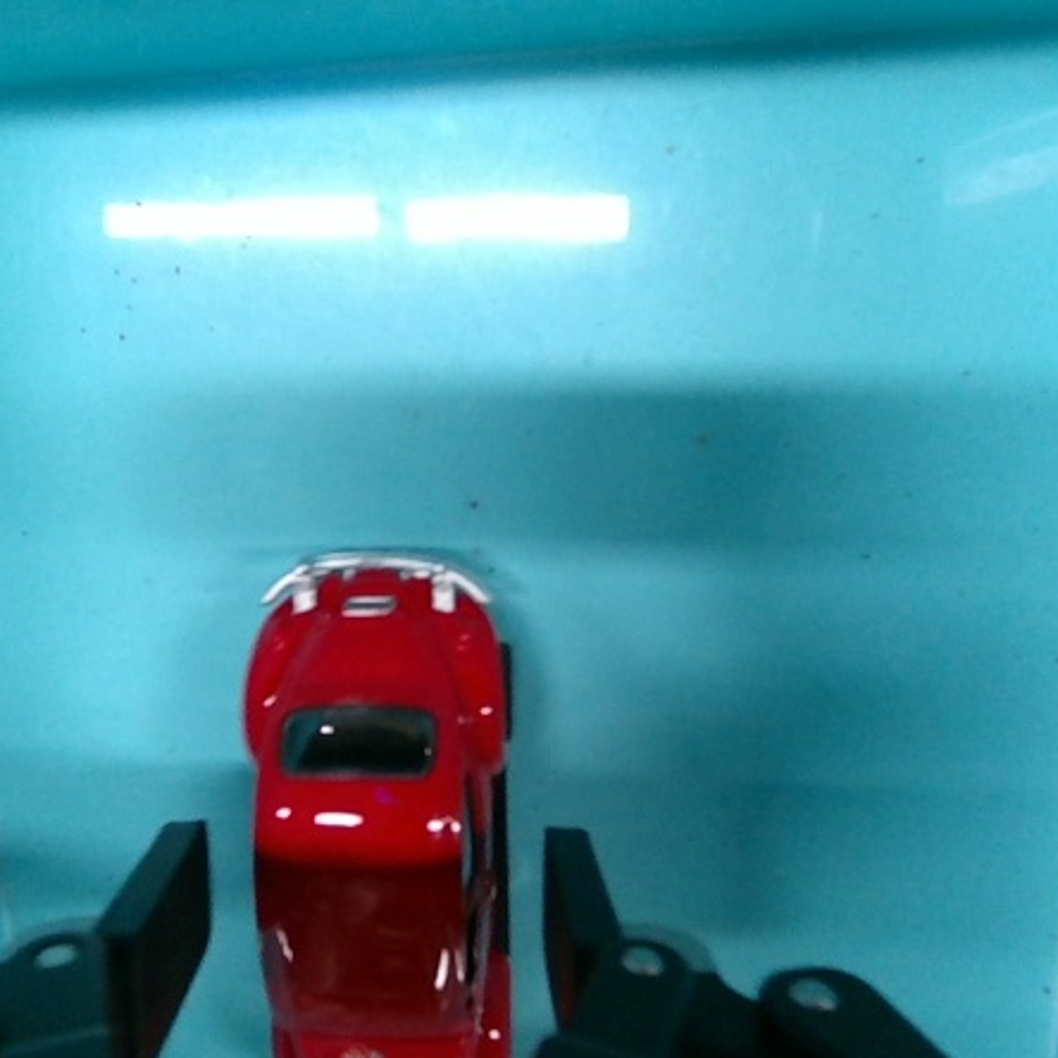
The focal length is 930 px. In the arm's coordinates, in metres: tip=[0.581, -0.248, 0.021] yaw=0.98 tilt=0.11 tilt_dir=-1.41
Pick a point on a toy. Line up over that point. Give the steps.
Toy: pixel (380, 801)
Where the gripper would land: (381, 875)
Error right in the picture ≈ 0.003 m
Error up in the picture ≈ 0.025 m
Picture right, in the arm's axes = (cos(yaw), sin(yaw)) = (cos(0.98), sin(0.98)) = (0.557, 0.830)
Picture up, in the arm's axes = (-sin(yaw), cos(yaw)) = (-0.830, 0.557)
Move = error right * picture right + error up * picture up = 0.003 * (0.557, 0.830) + 0.025 * (-0.830, 0.557) = (-0.019, 0.016) m
New position = tip + move = (0.581, -0.248) + (-0.019, 0.016) = (0.562, -0.232) m
Distance to move = sqrt((-0.019)^2 + 0.016^2) = 0.025 m
Lined up already (within 0.02 m)? 0.025 >= 0.02, so no
